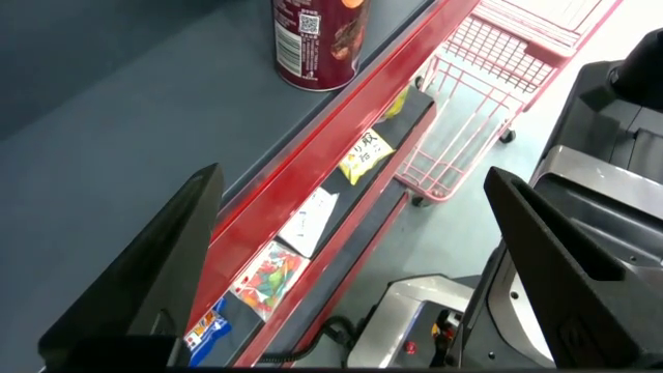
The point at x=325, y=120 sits 9.6 in from the camera.
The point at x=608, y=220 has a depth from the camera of 14.9 in.
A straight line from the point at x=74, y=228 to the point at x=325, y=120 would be 6.6 in long.
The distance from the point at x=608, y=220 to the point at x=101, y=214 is 19.0 in.
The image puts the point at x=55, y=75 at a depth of 9.8 in.
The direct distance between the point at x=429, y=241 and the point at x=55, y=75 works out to 45.7 in.
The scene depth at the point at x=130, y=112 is 9.2 in.
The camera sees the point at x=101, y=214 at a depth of 7.7 in.
